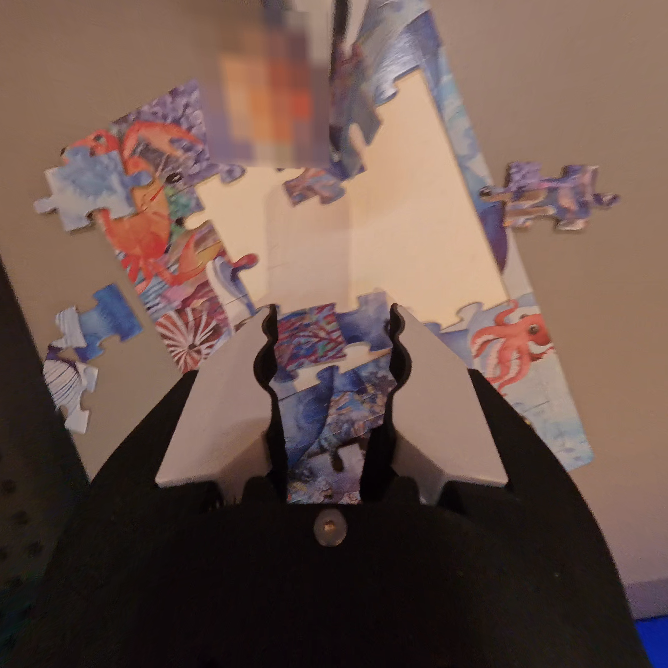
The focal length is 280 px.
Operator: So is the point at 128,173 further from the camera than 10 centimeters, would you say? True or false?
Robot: True.
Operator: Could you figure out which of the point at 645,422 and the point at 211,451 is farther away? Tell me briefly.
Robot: The point at 645,422 is the more distant one.
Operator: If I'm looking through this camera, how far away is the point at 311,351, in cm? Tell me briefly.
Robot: I'd say 17.4 centimeters.
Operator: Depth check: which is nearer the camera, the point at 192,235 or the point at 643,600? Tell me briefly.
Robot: The point at 192,235.
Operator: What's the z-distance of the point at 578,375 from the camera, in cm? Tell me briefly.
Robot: About 17.1 centimeters from the camera.
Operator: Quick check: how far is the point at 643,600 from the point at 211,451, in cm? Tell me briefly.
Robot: 31.2 centimeters
